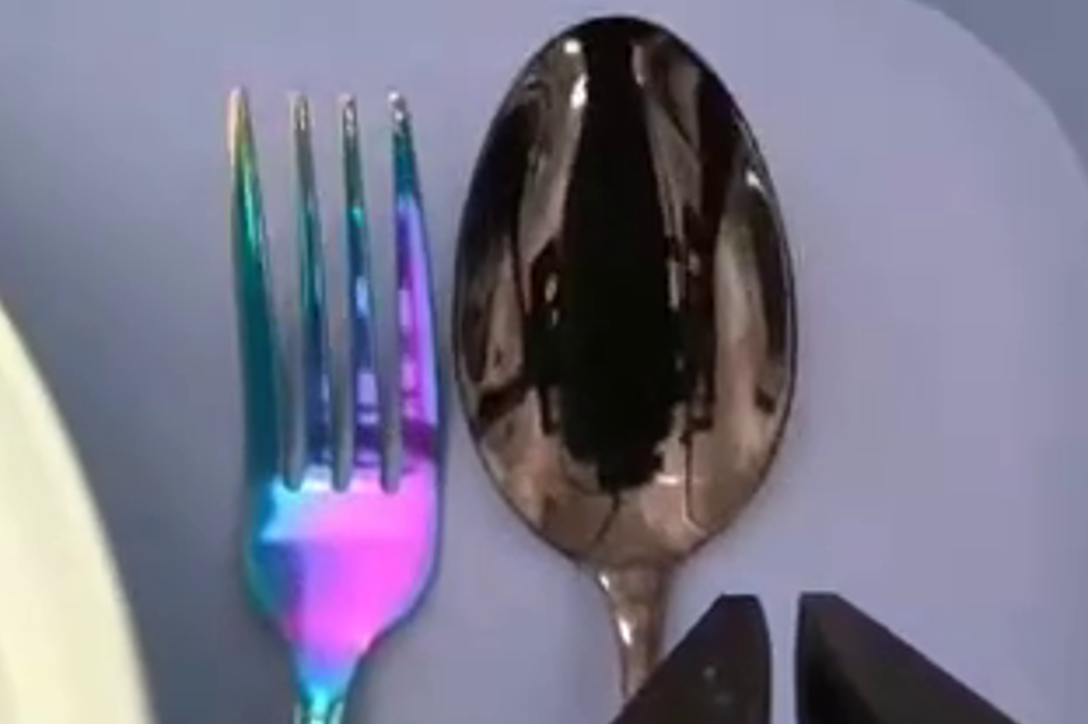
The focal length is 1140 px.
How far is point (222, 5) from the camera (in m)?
0.159
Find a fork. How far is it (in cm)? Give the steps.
Location: (334, 351)
Edge pixels: (244, 488), (440, 482)
Span in the image = √((440 - 244)² + (488 - 482)²) = 196 px
Real span ≈ 2.6 cm
Distance = focal length × real span / span in the image = 1140 × 2.6 / 196 = 15.1 cm
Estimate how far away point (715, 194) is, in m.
0.143
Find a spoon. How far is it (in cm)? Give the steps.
Location: (620, 257)
Edge pixels: (456, 356), (792, 356)
Span in the image = 792 - 456 = 336 px
Real span ≈ 4.3 cm
Distance = focal length × real span / span in the image = 1140 × 4.3 / 336 = 14.6 cm
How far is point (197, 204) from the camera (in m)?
0.156
